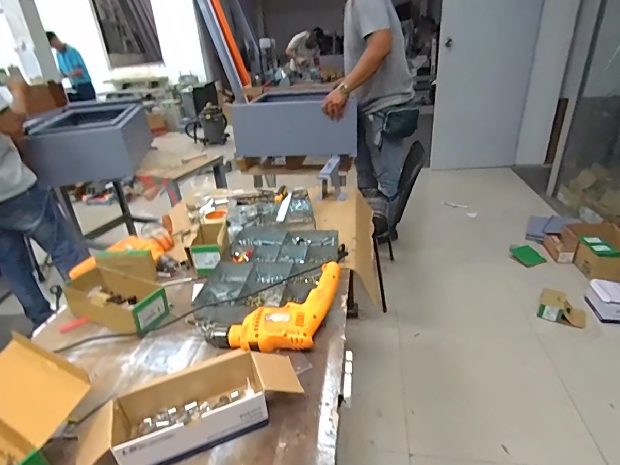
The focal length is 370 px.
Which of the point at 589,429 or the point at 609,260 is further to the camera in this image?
the point at 609,260

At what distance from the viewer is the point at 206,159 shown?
6.372 feet

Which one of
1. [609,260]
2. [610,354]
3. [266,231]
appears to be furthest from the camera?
[609,260]

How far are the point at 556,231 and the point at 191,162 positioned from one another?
2.11 m

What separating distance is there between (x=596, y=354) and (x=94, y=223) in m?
2.69

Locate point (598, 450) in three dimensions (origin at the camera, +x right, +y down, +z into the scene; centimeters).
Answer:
(94.3, 71.4, 121.1)

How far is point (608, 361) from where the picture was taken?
144.6 centimetres

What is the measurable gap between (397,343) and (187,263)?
0.98 metres

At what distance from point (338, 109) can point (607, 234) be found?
1.60 metres

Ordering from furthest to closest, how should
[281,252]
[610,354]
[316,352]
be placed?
1. [610,354]
2. [281,252]
3. [316,352]

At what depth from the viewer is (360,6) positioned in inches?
67.24

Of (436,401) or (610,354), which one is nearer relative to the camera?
(436,401)

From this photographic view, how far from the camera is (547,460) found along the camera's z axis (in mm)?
1175

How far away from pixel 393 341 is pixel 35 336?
1.27m

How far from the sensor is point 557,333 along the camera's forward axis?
1569 millimetres

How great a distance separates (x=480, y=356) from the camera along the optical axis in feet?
4.81

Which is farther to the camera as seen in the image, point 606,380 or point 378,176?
point 378,176

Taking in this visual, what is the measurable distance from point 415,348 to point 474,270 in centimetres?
86.4

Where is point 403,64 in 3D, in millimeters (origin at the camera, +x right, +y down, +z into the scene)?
(472, -851, 1874)

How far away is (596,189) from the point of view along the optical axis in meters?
2.33

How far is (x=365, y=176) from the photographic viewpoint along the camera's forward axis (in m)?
2.17

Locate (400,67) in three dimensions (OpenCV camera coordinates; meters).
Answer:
(0.459, -0.839, 1.876)

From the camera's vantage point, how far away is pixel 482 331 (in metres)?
1.65
